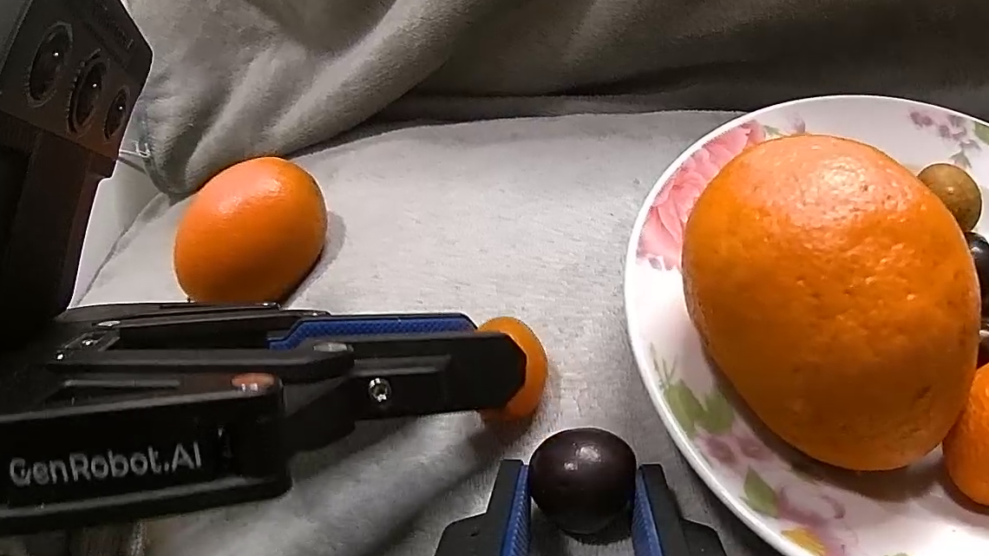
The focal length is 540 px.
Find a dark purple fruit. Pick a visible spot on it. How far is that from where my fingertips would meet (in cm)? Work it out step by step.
Where the fingertips would meet: at (578, 491), depth ≈ 12.9 cm
Dark purple fruit: at (580, 471), depth ≈ 11.1 cm
Forward = object depth - fingertip depth = 11.1 - 12.9 = -1.8 cm
Right of the fingertips ≈ 0.0 cm
Down from the fingertips ≈ -0.9 cm
Total distance = √(forward² + right² + down²) = √((-1.8)² + 0.0² + (-0.9)²) = 2.0 cm
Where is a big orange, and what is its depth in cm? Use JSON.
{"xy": [831, 287], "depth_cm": 7.7}
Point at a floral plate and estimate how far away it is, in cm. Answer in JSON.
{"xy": [889, 538], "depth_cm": 8.9}
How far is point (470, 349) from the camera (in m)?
0.121
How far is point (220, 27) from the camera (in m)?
0.253
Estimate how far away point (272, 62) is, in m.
0.267
